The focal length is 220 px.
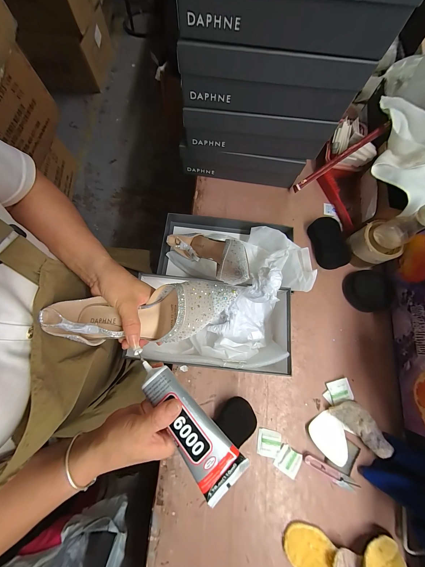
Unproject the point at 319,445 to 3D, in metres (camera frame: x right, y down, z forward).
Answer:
(0.199, 0.301, 0.441)

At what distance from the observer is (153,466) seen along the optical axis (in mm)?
662

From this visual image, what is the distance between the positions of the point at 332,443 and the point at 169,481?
0.31 metres

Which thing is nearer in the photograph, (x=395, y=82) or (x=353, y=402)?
(x=353, y=402)

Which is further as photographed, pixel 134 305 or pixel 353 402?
pixel 353 402

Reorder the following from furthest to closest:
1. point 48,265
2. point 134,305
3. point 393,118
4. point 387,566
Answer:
point 393,118 > point 387,566 > point 134,305 > point 48,265

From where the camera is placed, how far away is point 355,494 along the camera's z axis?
43.7 cm

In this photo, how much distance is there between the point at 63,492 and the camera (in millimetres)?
252

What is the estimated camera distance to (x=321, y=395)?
471 mm

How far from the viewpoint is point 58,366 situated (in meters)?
0.28

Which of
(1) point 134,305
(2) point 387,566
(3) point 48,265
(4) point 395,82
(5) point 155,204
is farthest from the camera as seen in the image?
(5) point 155,204

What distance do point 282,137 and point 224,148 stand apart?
0.12 metres

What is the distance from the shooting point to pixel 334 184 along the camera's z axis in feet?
1.82

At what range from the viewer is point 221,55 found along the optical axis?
308 mm

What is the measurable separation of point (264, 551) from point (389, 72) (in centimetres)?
109.4

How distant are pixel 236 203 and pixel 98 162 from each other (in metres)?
1.23

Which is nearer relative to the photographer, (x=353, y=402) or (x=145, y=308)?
(x=145, y=308)

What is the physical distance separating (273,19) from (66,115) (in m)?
1.69

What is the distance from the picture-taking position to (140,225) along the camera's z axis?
130.4cm

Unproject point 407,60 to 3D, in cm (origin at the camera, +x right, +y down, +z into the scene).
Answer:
(50.1, -57.9, 53.8)

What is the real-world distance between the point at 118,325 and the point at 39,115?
1.12 metres

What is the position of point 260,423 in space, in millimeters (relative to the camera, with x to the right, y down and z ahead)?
(92, 271, 454)

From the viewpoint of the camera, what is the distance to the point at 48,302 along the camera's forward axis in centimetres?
27.0
